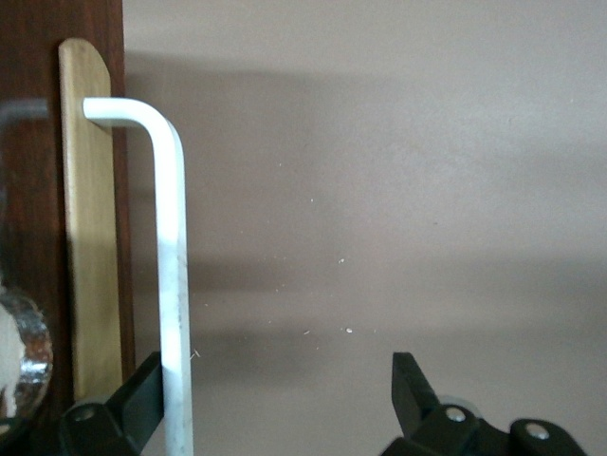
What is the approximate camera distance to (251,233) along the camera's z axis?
287 millimetres

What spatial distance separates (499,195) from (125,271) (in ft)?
0.863

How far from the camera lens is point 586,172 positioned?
28.1 centimetres

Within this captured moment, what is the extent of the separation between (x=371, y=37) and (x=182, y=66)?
0.146 metres

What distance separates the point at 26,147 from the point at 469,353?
1.000 ft

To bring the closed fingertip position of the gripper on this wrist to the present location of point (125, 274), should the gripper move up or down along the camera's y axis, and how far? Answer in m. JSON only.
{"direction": "up", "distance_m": 0.044}

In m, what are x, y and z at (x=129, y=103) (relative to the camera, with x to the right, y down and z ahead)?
(-0.066, -0.048, 0.136)

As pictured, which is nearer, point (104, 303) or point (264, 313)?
point (104, 303)

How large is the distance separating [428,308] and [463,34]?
0.211 m

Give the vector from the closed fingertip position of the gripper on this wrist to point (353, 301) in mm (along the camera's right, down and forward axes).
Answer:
(47, -8, 125)

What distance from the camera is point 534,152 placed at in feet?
0.920

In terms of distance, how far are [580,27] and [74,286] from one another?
36.7cm

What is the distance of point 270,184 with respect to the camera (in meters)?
0.285

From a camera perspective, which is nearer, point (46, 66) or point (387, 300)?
point (46, 66)

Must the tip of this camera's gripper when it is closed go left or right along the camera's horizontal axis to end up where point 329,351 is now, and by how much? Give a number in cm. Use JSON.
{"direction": "right", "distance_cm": 2.9}

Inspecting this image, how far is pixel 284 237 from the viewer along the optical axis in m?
0.287

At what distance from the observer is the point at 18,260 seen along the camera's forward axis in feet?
0.390

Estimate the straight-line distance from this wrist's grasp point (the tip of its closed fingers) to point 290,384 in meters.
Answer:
0.142

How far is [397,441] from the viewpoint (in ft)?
0.284

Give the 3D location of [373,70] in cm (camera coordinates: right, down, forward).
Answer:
(5.1, -12.3, 27.9)

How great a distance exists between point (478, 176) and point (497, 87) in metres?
0.068

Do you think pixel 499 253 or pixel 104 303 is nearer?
pixel 104 303

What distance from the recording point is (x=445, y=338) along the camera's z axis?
0.948 ft

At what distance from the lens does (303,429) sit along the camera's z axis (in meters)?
0.295

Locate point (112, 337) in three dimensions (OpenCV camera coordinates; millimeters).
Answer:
(-77, 42, 145)
